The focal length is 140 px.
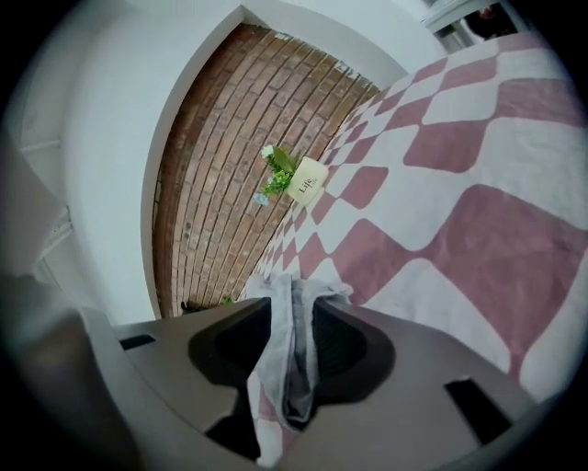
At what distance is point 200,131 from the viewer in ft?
1.537

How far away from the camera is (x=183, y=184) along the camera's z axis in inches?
22.16

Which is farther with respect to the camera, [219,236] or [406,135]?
[219,236]

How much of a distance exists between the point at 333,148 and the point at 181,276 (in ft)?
3.932

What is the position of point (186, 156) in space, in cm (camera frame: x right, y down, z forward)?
(-51.3, -35.5, 50.9)

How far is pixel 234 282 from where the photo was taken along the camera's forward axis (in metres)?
0.841

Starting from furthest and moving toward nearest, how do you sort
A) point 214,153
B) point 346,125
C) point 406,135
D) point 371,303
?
1. point 214,153
2. point 346,125
3. point 406,135
4. point 371,303

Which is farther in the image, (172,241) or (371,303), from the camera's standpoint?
(172,241)

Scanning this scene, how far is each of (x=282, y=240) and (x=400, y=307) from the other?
412mm

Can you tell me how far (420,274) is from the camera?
70 millimetres

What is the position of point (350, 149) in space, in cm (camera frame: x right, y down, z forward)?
(12.9, -19.1, 28.2)

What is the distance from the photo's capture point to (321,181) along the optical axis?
0.340m

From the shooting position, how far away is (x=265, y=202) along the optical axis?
30.8 centimetres

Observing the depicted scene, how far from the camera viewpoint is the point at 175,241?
691 mm

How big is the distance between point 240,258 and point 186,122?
2.493 ft

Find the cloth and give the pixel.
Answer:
(289,350)

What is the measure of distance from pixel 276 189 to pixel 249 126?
0.395 m

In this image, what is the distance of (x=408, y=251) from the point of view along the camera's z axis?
86 mm
